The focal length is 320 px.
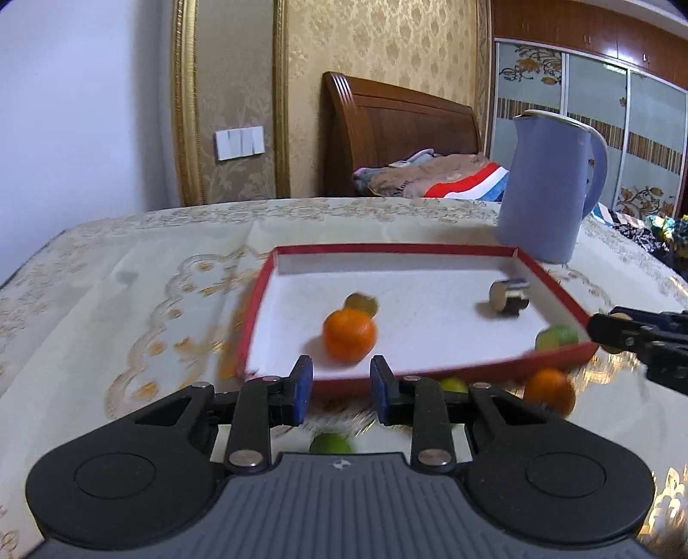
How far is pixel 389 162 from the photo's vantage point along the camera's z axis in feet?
4.521

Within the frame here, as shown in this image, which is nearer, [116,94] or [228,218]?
[228,218]

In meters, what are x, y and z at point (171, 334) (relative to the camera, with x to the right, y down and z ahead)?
(-0.161, 0.047, 0.274)

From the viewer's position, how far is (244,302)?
313mm

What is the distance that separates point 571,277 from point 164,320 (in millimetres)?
534

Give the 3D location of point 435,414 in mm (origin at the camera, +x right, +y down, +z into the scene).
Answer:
(25, 34, 78)

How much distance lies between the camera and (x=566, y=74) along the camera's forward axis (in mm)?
2196

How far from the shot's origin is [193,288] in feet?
1.124

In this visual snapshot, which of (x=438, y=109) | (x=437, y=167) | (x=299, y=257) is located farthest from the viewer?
(x=438, y=109)

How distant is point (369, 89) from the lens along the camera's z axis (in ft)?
4.001

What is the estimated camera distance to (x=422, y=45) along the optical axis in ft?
4.918

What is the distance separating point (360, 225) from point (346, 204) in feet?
0.380

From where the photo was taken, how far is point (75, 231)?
52.1cm

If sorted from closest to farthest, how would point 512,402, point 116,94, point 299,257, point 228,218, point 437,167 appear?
point 512,402
point 299,257
point 228,218
point 116,94
point 437,167

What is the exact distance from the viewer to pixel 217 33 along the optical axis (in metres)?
0.659

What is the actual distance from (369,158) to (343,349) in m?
1.159

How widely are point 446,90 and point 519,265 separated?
2115 mm

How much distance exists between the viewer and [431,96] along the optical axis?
5.410ft

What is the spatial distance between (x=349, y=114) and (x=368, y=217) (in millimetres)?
800

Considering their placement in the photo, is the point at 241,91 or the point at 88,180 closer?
the point at 88,180

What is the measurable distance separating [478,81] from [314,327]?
9.898 feet

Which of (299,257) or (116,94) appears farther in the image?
(116,94)

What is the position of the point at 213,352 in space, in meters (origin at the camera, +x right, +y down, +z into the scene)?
(-0.107, 0.056, 0.251)
